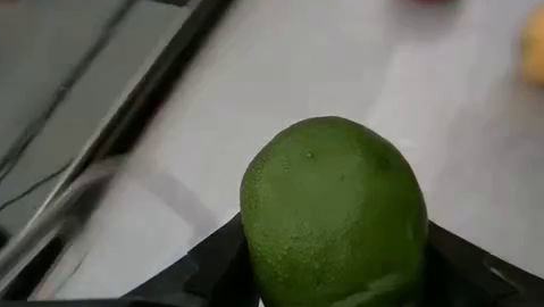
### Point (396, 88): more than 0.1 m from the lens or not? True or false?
True

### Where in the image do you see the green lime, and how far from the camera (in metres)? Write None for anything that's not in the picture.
(333, 222), 0.074 m

